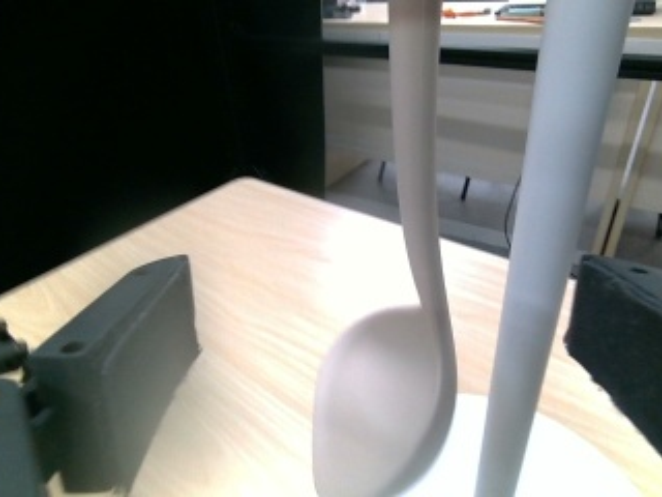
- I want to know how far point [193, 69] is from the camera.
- About 1582 mm
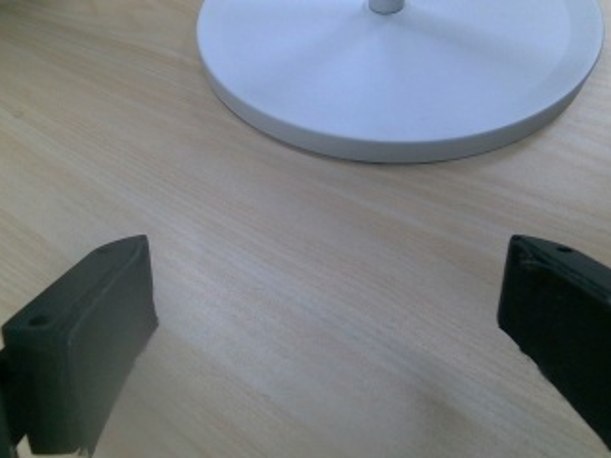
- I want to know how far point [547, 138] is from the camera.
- About 183 mm
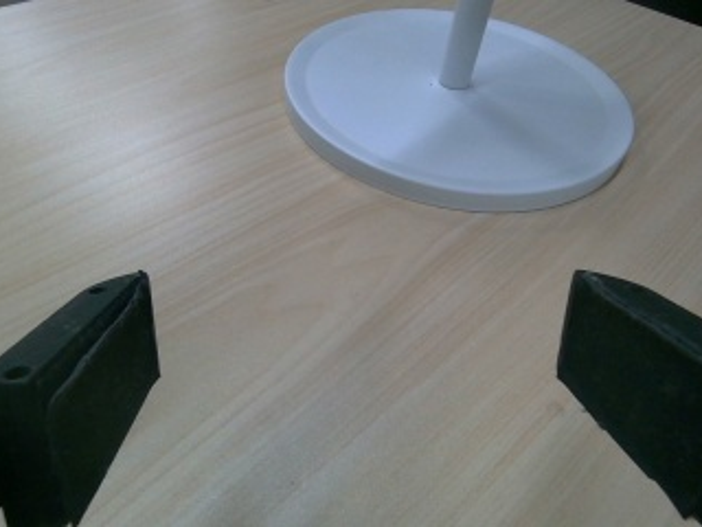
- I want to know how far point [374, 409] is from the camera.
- About 170 mm
